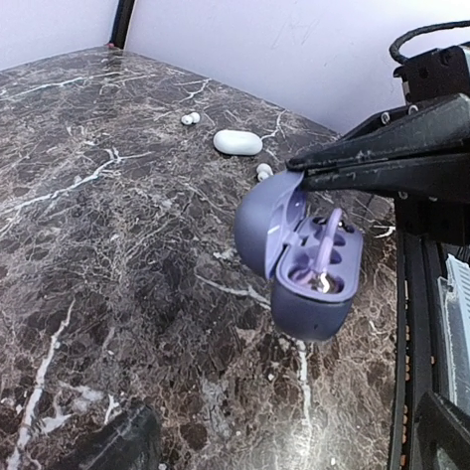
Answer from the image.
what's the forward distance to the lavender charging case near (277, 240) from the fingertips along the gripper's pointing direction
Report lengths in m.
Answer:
Approximately 0.041 m.
